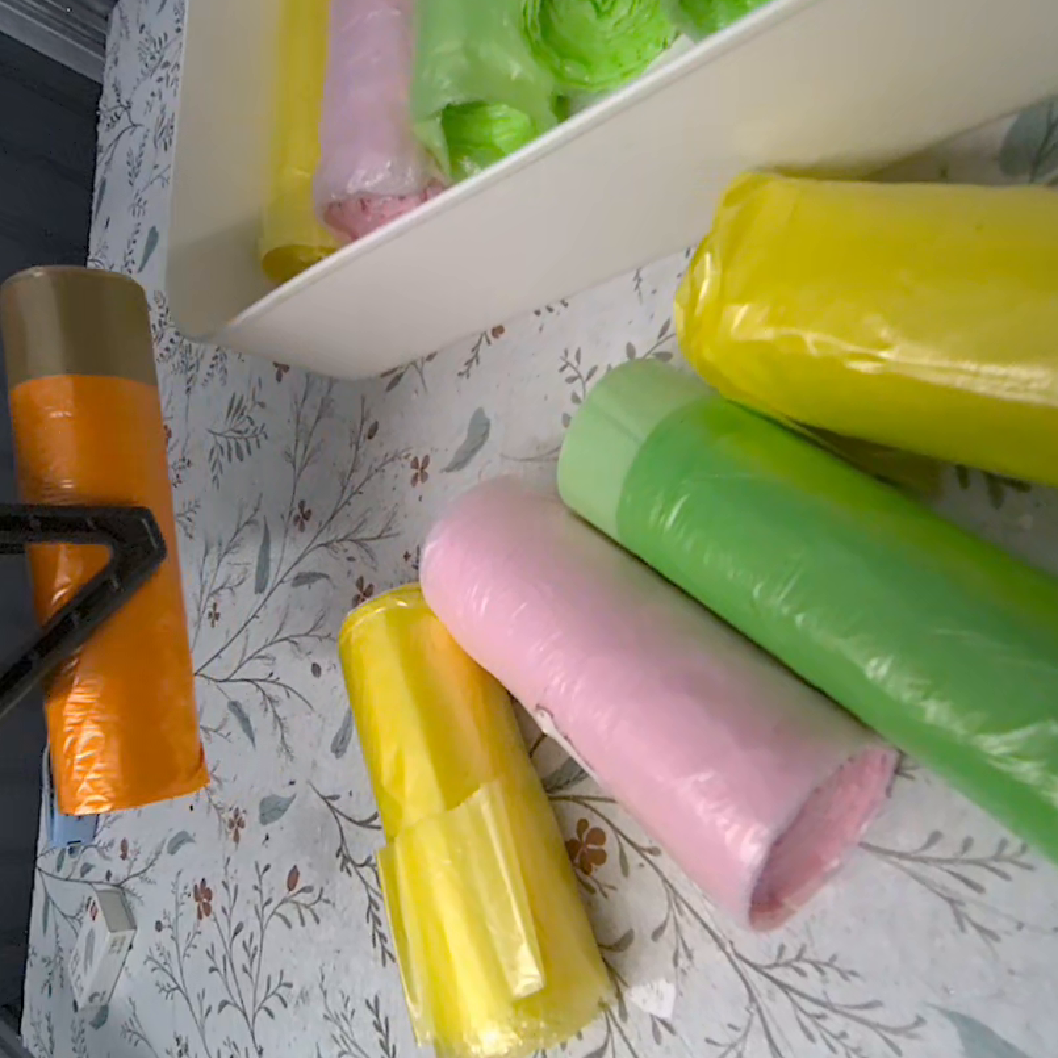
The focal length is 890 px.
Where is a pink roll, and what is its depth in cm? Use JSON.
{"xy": [757, 781], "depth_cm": 18.2}
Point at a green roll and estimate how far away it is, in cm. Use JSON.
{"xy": [1029, 688], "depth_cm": 15.3}
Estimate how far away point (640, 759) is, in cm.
20.2
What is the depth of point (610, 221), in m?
0.24
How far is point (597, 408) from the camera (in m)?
0.23
